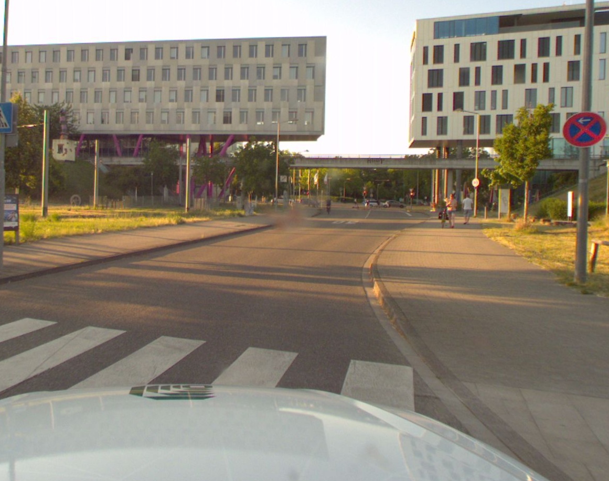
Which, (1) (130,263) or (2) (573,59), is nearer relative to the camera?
(1) (130,263)

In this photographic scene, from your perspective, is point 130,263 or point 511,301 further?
point 130,263

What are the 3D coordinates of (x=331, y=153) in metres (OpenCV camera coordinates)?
(2.86, -11.75, 72.11)

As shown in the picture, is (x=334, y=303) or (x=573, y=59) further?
(x=573, y=59)

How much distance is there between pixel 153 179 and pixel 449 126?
145 feet

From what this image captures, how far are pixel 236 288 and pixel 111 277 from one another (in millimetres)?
2493

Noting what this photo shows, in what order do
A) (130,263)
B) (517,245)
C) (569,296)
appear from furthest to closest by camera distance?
(517,245), (130,263), (569,296)

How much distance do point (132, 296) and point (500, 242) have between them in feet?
46.2

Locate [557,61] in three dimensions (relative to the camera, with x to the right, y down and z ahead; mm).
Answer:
(32482, -24282, 78836)

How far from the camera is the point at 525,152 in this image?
2550 cm

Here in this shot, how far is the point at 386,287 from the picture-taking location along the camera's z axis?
856cm

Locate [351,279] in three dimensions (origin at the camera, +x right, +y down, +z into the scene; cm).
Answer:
(71, 67, 993)

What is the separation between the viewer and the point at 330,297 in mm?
8041

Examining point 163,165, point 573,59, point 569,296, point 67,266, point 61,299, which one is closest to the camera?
point 61,299

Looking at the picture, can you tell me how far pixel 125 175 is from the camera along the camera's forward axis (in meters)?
56.5

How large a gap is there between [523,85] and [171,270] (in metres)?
79.3

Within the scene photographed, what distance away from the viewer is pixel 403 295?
7974mm

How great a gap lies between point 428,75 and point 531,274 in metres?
75.0

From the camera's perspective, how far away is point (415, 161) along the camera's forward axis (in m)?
70.8

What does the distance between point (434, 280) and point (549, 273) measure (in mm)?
2838

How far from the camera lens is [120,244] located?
14.0 metres

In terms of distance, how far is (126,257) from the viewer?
1218cm

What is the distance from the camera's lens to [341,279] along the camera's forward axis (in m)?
9.96
